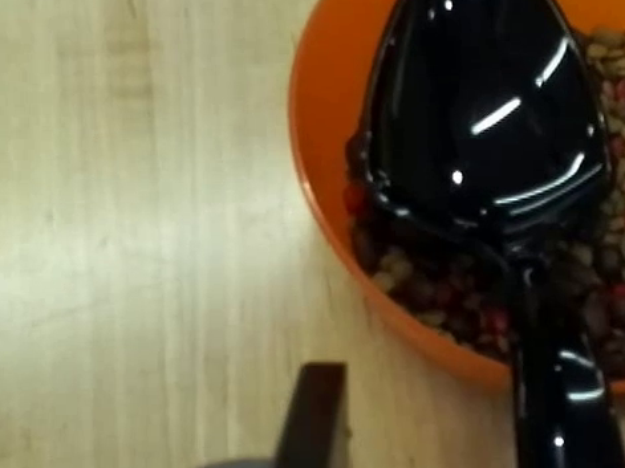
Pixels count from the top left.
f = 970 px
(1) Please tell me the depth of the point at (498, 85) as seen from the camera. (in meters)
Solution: 0.201 m.
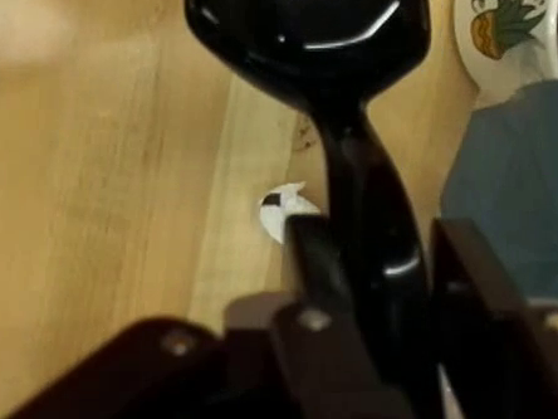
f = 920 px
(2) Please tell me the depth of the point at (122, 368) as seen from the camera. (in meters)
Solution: 0.112 m.
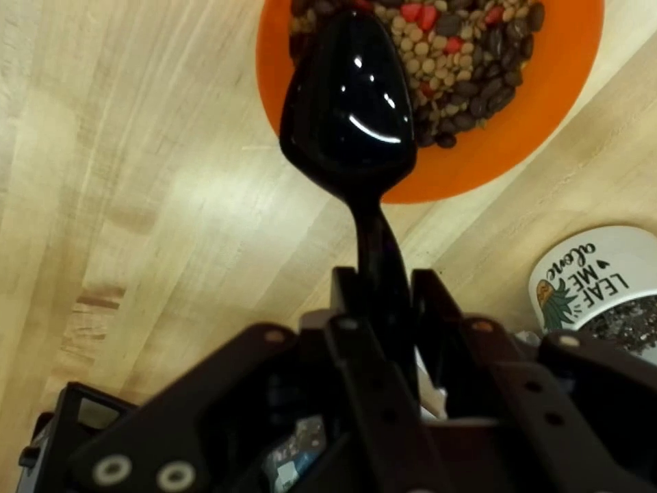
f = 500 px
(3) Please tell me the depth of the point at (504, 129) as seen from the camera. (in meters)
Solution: 0.214 m.
